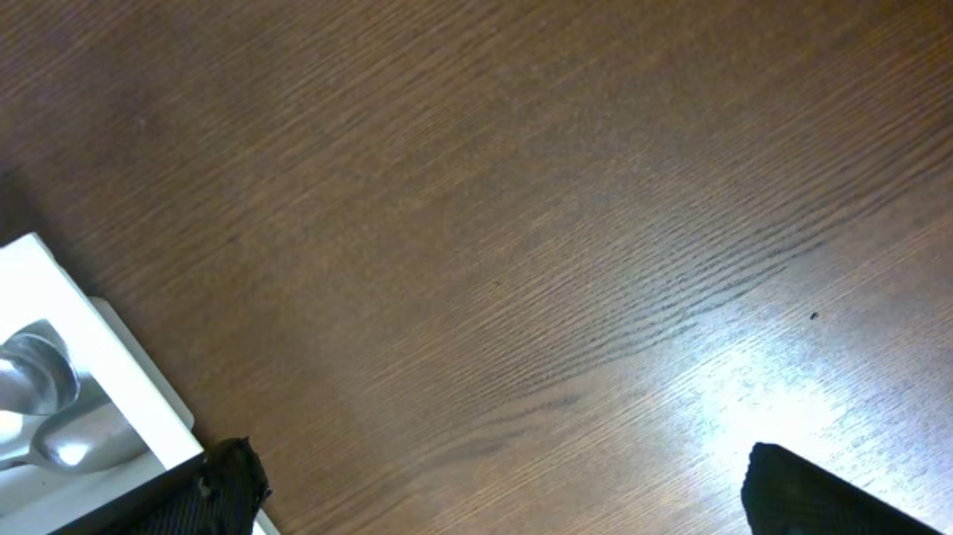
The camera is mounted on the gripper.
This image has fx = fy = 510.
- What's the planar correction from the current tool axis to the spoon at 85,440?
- Aligning the claw with the spoon at 85,440 in the end effector's frame takes 8.0 inches to the left and 4.1 inches down.
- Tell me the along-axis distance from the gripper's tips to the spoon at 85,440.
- The gripper's remaining advance to be level with the spoon at 85,440 is 4.7 inches.
